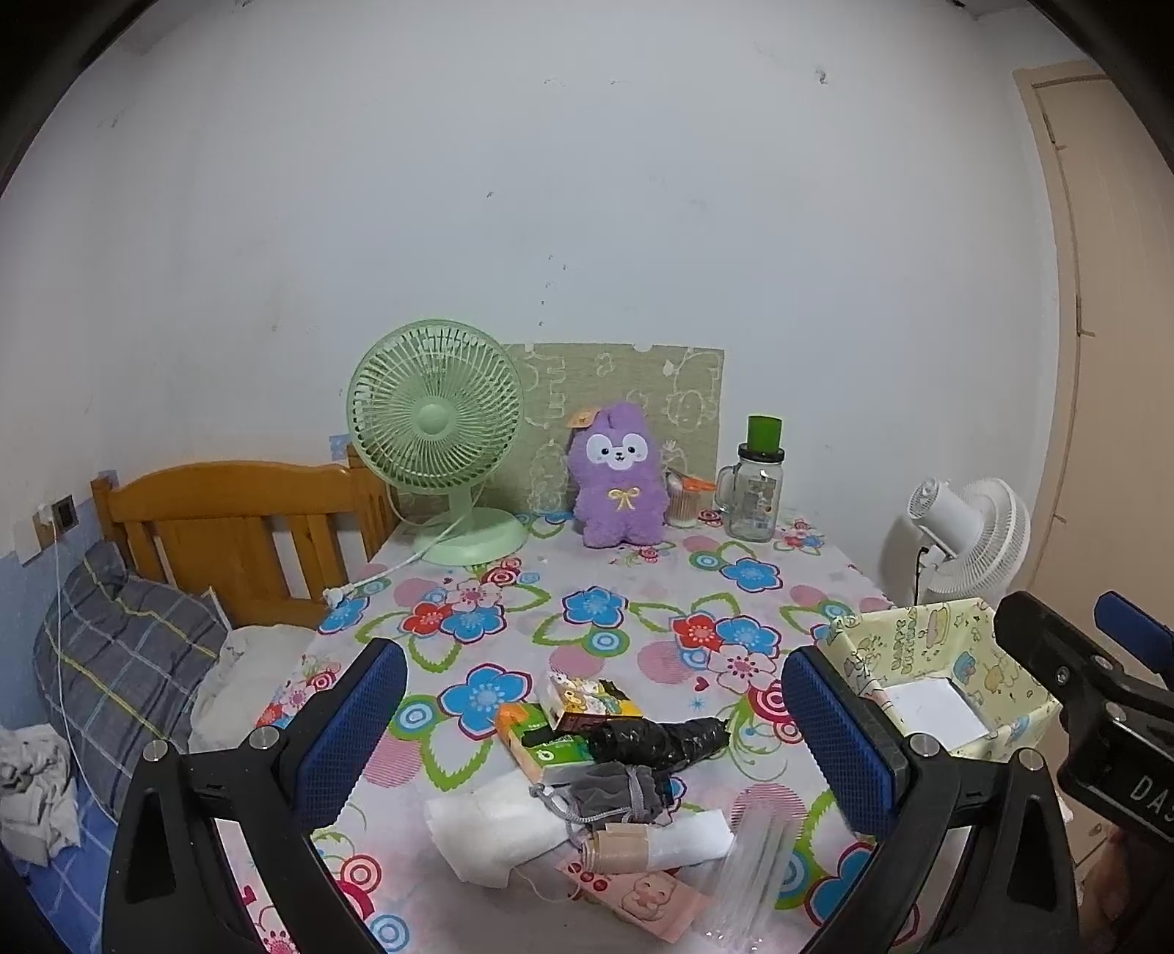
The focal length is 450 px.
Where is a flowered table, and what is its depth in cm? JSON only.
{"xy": [514, 610], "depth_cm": 51.2}
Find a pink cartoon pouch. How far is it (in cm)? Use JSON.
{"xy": [646, 896], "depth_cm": 19.7}
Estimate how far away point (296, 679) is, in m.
0.362
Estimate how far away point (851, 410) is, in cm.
75.4
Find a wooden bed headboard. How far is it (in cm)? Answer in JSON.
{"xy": [235, 529], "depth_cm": 71.2}
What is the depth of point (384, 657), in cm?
9.5
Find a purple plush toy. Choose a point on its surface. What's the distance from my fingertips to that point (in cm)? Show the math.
Where the fingertips would meet: pixel (590, 630), depth ≈ 13.1 cm
Purple plush toy: pixel (618, 478), depth ≈ 64.9 cm
Ahead = object depth − fingertip depth = 64.9 − 13.1 = 51.8 cm
Right of the fingertips ≈ 3.9 cm
Down from the fingertips ≈ -8.4 cm
Straight-line distance = √(ahead² + right² + down²) = √(51.8² + 3.9² + (-8.4)²) = 52.6 cm
